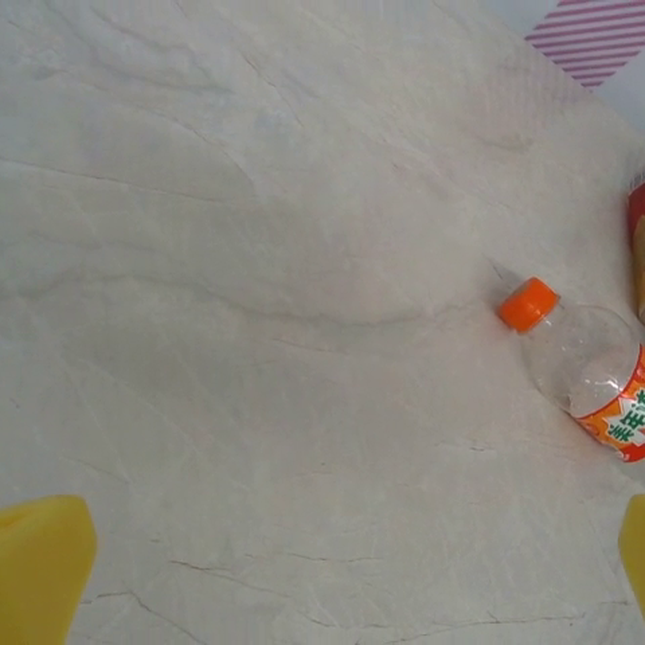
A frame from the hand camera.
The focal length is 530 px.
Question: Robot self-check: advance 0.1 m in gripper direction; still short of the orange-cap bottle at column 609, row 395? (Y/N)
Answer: Y

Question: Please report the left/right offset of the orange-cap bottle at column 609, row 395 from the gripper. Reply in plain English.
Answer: The arm's lateral step to align the jaws with the orange-cap bottle at column 609, row 395 is 0.137 m right.

